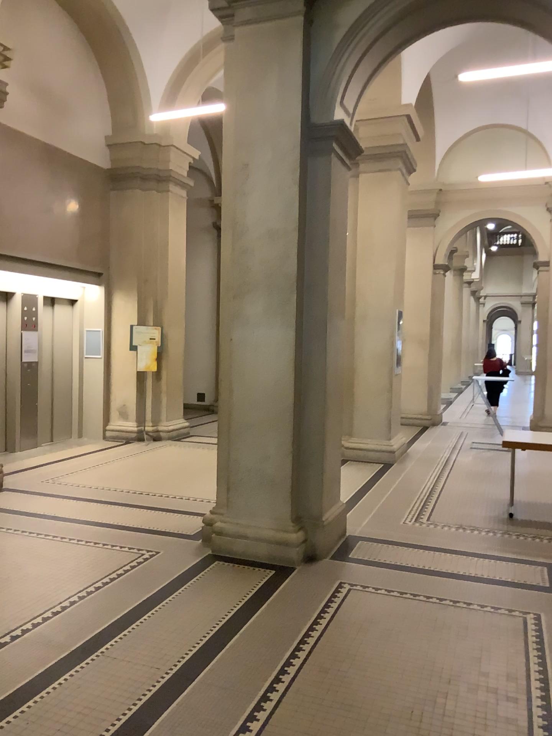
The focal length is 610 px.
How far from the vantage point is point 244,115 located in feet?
15.0

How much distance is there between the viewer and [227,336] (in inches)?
185

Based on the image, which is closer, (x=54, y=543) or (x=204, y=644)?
(x=204, y=644)

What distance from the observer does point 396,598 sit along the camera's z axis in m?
3.82

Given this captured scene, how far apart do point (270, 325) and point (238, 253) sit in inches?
23.7

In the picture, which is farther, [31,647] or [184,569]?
[184,569]

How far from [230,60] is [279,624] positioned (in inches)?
155

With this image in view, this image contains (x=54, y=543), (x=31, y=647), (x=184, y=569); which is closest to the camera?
(x=31, y=647)

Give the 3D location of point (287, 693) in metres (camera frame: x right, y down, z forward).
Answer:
(0.06, 1.52, 2.80)

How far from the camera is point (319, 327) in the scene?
4539 mm

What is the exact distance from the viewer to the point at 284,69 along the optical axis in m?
4.43

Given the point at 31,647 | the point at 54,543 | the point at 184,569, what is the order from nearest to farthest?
the point at 31,647 < the point at 184,569 < the point at 54,543

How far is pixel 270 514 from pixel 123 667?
5.79 ft

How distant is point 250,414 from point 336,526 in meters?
1.12

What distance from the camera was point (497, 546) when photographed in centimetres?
473

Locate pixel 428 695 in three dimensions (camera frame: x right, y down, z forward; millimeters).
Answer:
(700, 1530, 2787)

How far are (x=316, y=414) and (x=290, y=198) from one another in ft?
5.23

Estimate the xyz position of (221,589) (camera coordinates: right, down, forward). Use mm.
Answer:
(-341, 1461, 3895)

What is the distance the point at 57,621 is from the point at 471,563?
2.81 metres

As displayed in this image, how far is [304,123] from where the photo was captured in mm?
4469

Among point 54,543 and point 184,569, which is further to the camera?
point 54,543

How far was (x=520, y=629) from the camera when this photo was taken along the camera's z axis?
3.42m

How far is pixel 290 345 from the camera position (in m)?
4.46
